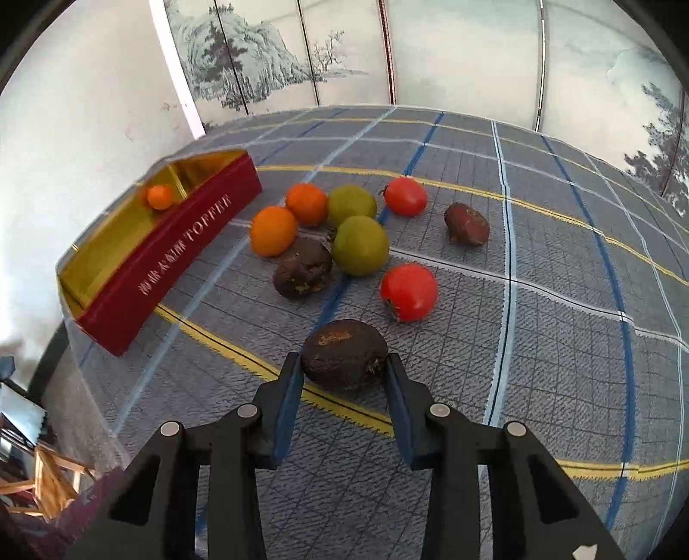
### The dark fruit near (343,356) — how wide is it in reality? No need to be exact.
approx. 0.04 m

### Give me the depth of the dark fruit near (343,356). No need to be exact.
approx. 0.11 m

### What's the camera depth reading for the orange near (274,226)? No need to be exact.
approx. 0.18 m

